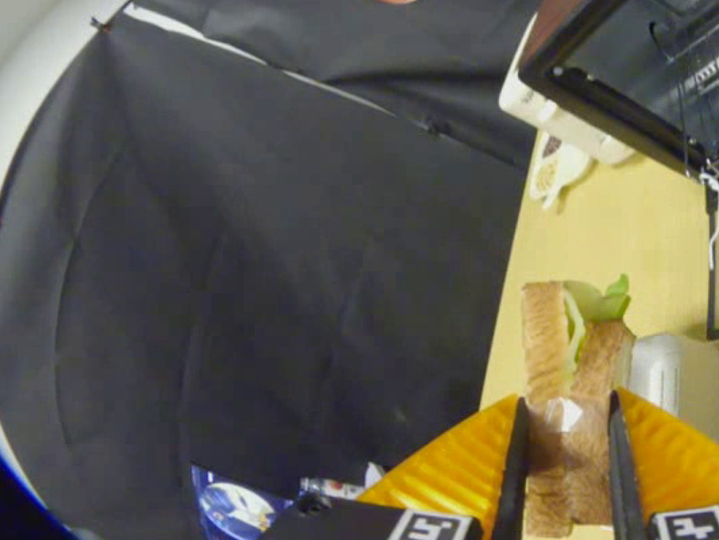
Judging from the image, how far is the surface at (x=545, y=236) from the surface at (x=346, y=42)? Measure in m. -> 0.694 meters
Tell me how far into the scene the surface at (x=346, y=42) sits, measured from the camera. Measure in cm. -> 87.6 centimeters
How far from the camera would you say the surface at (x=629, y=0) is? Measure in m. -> 0.135 meters
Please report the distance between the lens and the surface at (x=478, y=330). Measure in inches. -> 35.9 inches
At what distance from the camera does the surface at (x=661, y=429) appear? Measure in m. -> 0.093 meters
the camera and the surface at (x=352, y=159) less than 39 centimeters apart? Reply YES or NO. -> NO
